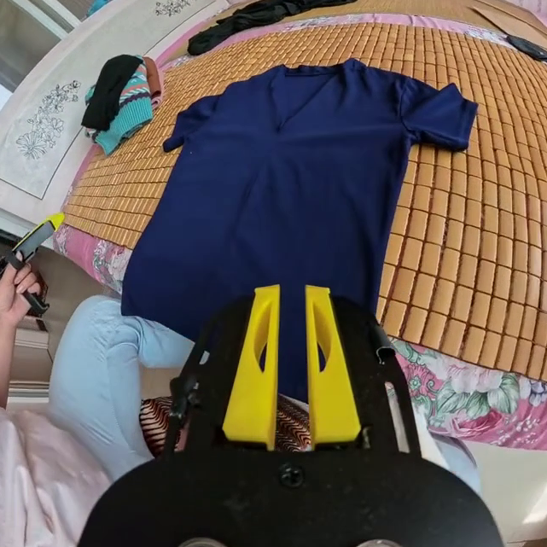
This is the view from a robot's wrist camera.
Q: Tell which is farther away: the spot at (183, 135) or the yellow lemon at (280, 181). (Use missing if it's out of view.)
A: missing
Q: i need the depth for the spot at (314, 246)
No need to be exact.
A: roughly 28 cm
